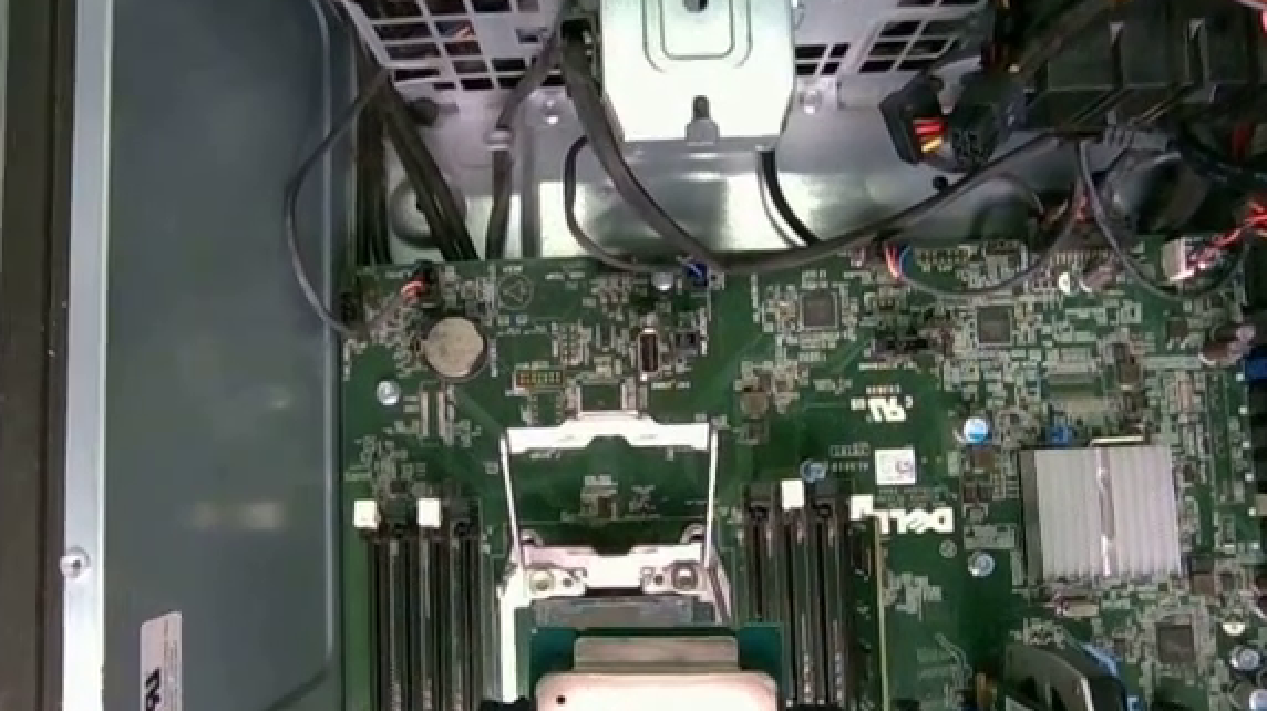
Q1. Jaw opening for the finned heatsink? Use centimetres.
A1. 4.7 cm

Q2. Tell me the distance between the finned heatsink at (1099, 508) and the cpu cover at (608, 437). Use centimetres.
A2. 15.9 cm

